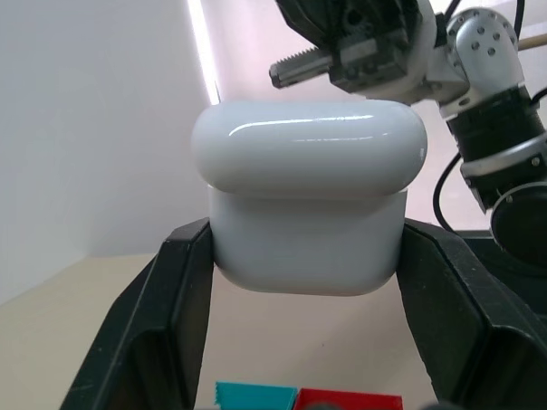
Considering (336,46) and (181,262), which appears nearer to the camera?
(181,262)

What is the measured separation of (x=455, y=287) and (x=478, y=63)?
0.832ft

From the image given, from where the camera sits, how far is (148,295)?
6.4 centimetres

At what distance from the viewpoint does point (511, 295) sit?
63 mm

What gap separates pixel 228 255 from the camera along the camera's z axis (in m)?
0.091

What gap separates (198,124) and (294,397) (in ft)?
0.759

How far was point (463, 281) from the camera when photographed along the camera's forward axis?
0.065 meters

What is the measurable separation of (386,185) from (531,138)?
254mm

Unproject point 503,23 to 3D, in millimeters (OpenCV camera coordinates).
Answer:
(167, -132, 262)

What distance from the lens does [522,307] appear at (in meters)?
0.061

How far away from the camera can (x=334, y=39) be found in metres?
0.189

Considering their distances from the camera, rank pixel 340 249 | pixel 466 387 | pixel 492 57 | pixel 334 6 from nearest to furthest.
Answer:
pixel 466 387 < pixel 340 249 < pixel 334 6 < pixel 492 57

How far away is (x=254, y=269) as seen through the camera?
0.091m

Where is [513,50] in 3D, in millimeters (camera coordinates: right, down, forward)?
(176, -114, 264)

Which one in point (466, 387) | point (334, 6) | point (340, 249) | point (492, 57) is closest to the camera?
point (466, 387)

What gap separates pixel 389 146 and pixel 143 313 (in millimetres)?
55

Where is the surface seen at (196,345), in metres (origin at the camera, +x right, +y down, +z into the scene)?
(-0.016, 0.030, 0.075)

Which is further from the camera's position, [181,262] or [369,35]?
[369,35]

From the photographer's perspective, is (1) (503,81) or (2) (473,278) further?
(1) (503,81)

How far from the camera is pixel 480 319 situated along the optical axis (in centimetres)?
5.9

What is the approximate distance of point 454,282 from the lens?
66 millimetres

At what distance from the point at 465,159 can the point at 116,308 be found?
296 millimetres

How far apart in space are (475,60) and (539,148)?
7.9 cm
